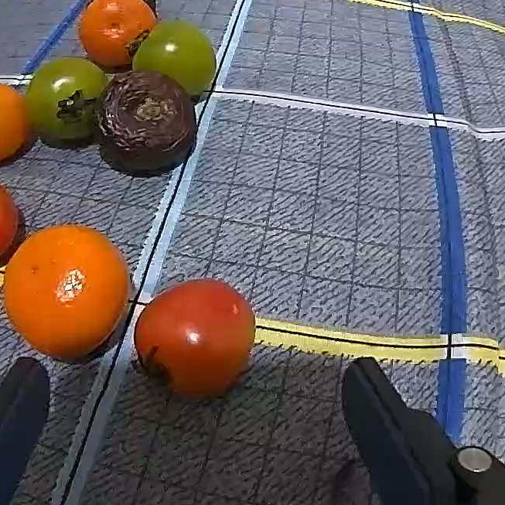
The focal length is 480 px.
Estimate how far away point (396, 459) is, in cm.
7.5
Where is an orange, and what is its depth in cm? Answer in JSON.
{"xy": [66, 290], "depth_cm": 12.5}
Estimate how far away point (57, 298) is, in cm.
12.5
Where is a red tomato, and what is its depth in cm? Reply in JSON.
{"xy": [196, 336], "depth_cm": 11.9}
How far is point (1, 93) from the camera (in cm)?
18.2
